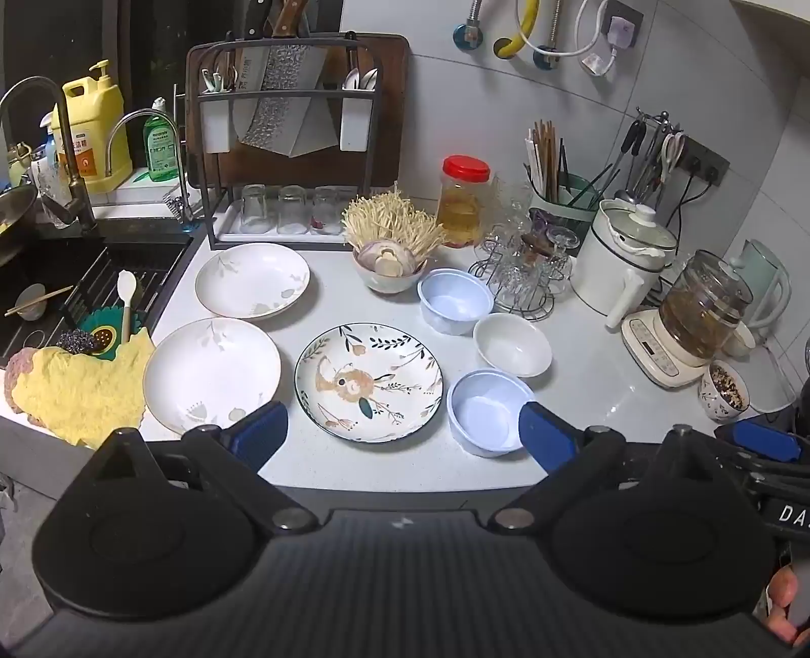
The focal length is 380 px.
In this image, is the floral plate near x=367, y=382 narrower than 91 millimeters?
no

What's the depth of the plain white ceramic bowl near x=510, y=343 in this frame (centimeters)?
about 57.0 centimeters

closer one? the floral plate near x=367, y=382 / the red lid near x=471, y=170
the floral plate

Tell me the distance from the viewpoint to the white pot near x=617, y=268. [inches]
about 23.8 inches

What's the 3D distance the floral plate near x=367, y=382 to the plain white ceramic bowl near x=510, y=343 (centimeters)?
about 23.4 centimeters

